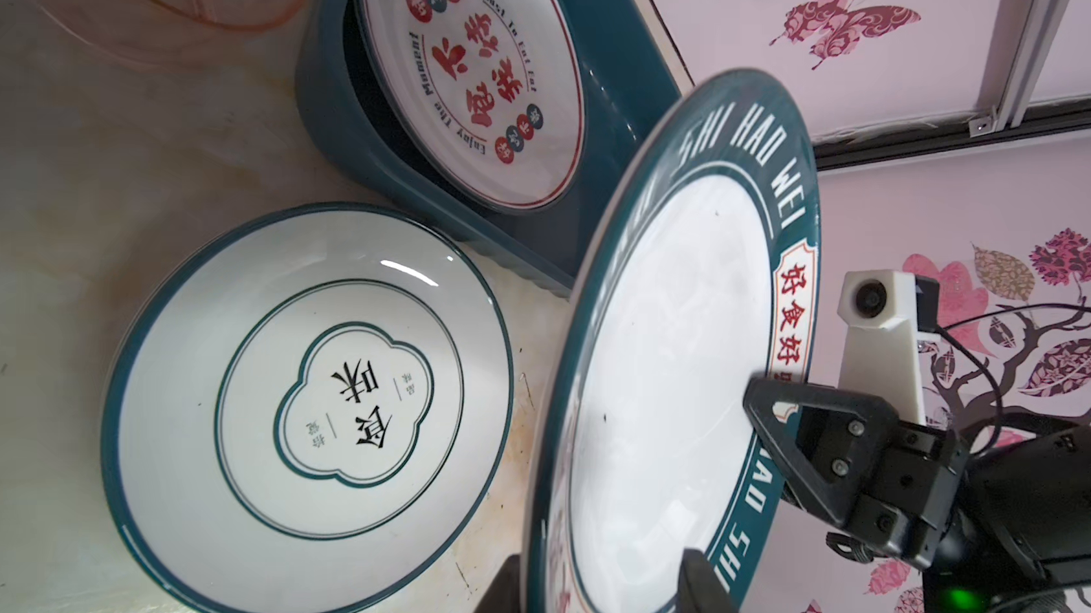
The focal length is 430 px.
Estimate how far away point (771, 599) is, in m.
0.765
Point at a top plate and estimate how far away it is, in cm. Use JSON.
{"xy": [468, 35], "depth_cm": 29.6}
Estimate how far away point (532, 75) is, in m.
0.341
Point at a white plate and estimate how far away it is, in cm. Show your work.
Location: (308, 399)
Endpoints: (120, 354), (490, 477)
Size in pixels = √((490 − 120)² + (477 − 354)²) = 390 px
Physical size ≈ 19.5 cm
Depth = focal length × physical size / size in pixels = 430 × 19.5 / 390 = 21.5 cm
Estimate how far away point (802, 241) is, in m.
0.201
